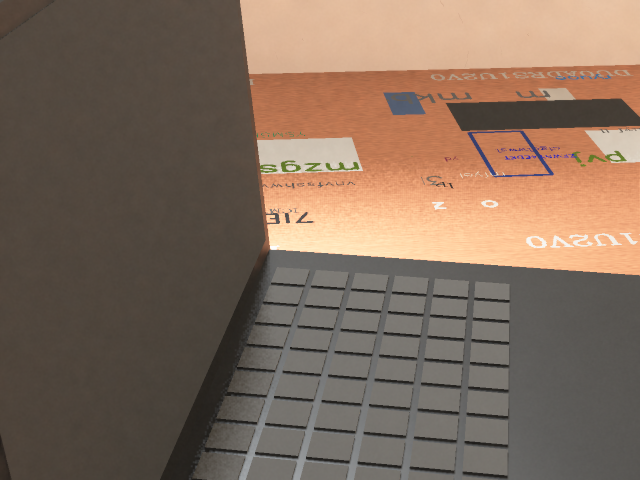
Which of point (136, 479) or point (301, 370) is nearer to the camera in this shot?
point (136, 479)

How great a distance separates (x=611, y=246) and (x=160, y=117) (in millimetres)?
297

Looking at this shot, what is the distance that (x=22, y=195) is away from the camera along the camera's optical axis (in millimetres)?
303

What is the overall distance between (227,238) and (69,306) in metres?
0.180

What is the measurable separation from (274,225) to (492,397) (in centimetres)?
21.1

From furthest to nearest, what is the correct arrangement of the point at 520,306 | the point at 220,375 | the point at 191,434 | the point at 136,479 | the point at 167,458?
the point at 520,306, the point at 220,375, the point at 191,434, the point at 167,458, the point at 136,479

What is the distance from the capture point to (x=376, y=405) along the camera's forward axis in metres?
0.466

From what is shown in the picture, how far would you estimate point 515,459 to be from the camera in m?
0.435

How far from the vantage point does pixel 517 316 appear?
53.2 centimetres

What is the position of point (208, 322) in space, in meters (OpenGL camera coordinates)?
(-0.045, -0.033, -0.476)

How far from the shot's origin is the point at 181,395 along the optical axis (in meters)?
0.437

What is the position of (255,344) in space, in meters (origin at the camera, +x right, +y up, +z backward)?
(-0.028, -0.045, -0.507)

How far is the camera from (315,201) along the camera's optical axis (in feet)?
2.217

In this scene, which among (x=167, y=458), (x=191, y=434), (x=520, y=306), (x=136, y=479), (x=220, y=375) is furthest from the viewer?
(x=520, y=306)

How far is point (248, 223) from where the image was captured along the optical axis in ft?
1.796

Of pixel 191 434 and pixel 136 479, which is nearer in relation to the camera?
pixel 136 479

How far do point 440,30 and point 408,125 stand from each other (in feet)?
0.429

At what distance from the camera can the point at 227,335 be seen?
50.7cm

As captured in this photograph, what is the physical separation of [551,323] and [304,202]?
19.4 centimetres

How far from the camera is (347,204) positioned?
67.2cm

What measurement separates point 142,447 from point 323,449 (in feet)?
0.250

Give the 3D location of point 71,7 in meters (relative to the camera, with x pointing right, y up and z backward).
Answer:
(-0.071, 0.066, -0.339)

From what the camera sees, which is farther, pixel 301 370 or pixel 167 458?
pixel 301 370
